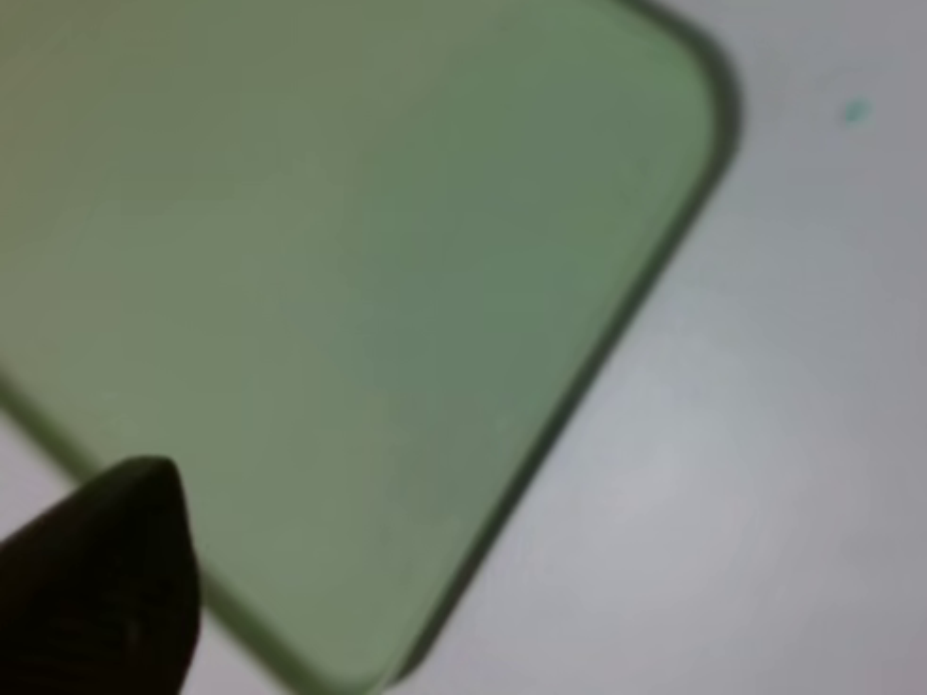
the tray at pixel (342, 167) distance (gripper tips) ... 32 cm
